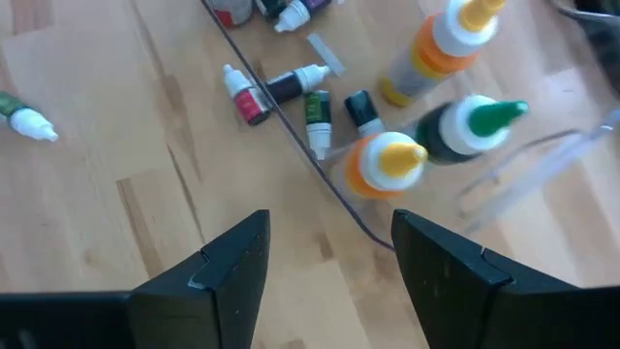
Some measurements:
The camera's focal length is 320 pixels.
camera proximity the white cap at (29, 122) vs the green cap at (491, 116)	the green cap
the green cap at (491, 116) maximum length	23mm
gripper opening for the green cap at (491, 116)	11mm
